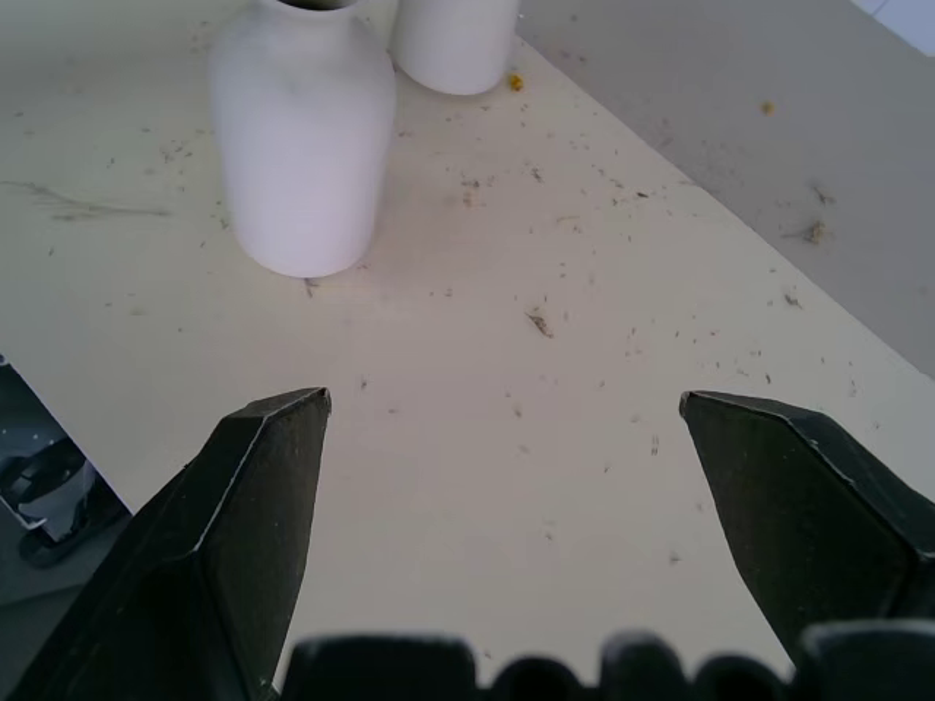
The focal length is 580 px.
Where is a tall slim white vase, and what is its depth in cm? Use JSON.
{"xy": [303, 81], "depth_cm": 20.9}
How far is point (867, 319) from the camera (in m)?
0.410
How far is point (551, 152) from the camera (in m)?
0.405
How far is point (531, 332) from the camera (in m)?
0.330
